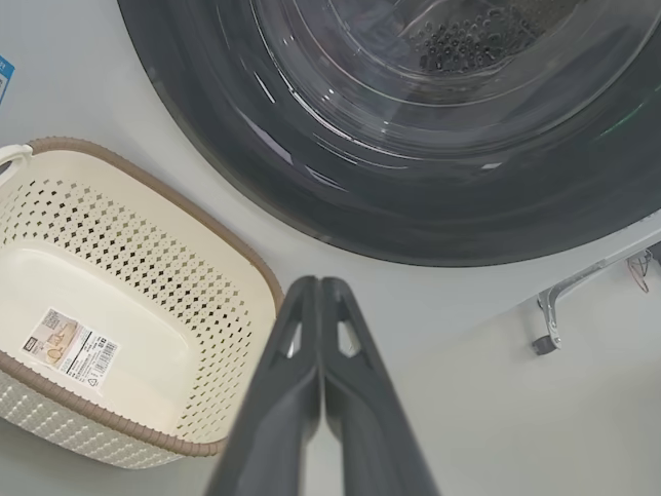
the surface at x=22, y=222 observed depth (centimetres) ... 49
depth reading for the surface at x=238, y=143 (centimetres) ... 44
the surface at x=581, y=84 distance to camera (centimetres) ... 38
